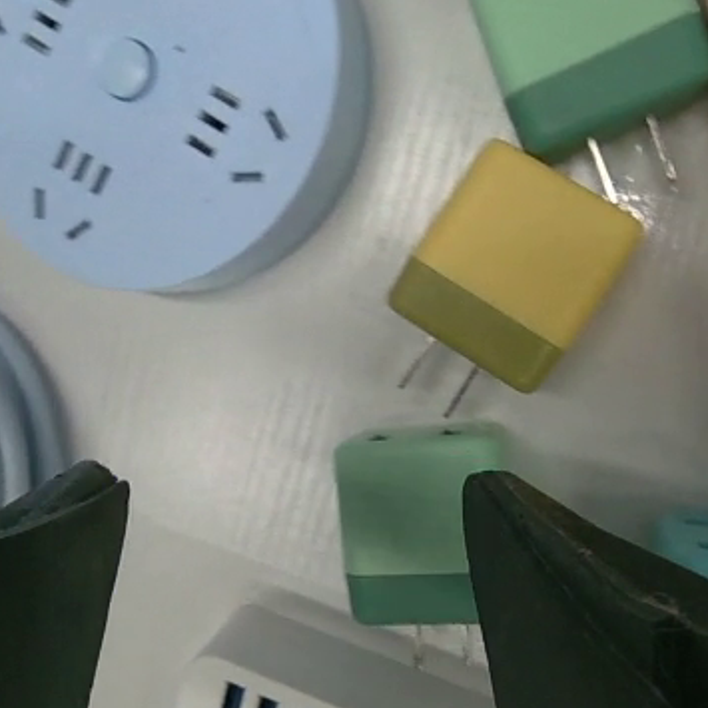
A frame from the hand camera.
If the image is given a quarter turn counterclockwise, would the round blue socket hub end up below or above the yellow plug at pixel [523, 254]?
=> below
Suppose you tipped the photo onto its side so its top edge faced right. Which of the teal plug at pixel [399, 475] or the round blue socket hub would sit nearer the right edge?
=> the round blue socket hub
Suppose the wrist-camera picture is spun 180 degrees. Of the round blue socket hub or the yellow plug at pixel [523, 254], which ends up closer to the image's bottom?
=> the round blue socket hub
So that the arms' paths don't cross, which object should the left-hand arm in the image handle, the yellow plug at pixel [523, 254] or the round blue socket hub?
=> the round blue socket hub
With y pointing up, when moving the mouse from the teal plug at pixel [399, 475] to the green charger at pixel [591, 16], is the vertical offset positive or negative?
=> positive
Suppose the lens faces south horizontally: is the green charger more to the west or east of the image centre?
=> west
